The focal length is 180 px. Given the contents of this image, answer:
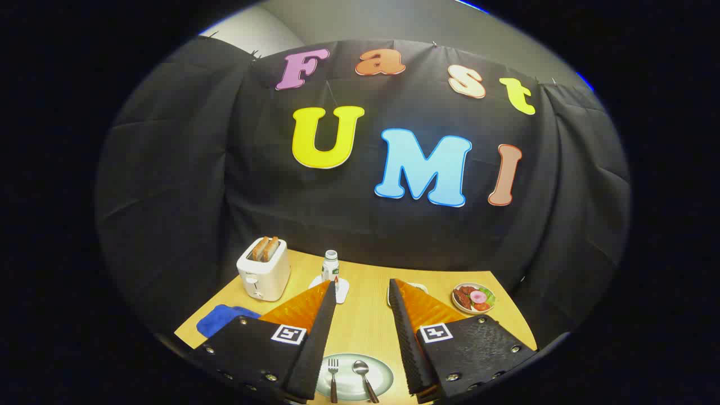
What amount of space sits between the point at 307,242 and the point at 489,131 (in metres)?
0.948

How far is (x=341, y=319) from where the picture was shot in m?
0.448

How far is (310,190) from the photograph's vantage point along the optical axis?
2.255ft

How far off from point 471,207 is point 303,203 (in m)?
0.688

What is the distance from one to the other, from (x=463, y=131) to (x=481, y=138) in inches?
3.39

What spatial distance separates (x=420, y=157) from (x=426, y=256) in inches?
19.15

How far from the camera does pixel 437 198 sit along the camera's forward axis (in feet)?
2.136

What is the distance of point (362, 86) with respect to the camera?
0.540 meters

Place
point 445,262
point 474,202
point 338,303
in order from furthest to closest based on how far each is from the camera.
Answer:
1. point 445,262
2. point 474,202
3. point 338,303

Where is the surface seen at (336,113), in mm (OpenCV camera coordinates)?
(-105, -386, 584)

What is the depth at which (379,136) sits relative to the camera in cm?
60.1

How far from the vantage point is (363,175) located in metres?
0.652

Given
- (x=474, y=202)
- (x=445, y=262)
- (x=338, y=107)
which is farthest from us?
(x=445, y=262)

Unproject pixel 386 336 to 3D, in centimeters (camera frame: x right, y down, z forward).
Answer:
(6.2, 44.4, 39.0)

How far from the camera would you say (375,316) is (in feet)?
1.569

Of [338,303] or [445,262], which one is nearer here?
[338,303]

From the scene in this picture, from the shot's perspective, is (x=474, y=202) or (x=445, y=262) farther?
(x=445, y=262)

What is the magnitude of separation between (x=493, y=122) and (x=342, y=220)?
31.17 inches

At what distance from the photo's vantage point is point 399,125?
58.0cm

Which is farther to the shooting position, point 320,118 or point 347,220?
point 347,220

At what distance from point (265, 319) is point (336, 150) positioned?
636 millimetres

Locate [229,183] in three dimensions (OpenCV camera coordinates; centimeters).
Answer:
(-68.0, -12.7, 71.1)

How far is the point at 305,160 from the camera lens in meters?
0.649
